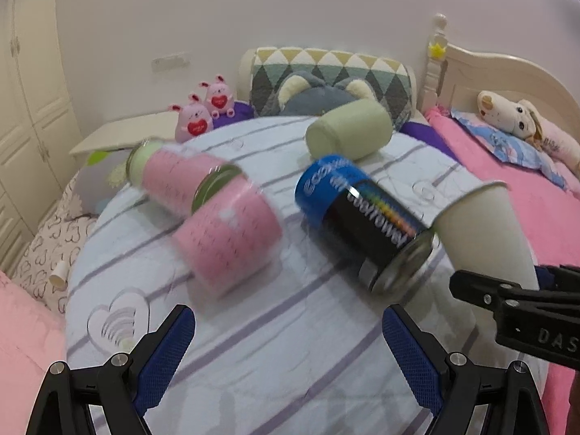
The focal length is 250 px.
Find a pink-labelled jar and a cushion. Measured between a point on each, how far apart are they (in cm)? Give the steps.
Pink-labelled jar: pixel (234, 235), depth ~ 15.6 cm
Cushion: pixel (390, 79), depth ~ 80.3 cm
Gap across the image ~ 77.7 cm
Depth gap = 80.3 - 15.6 = 64.7 cm
Total distance = sqrt(gap across the image**2 + depth gap**2) = sqrt(77.7**2 + 64.7**2) = 101.1 cm
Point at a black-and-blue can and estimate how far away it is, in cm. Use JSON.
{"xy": [381, 237], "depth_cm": 15.4}
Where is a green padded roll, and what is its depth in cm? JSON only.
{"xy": [354, 130], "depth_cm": 27.3}
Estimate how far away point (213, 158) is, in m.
0.20
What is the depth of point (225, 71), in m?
1.01
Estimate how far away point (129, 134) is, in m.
1.02
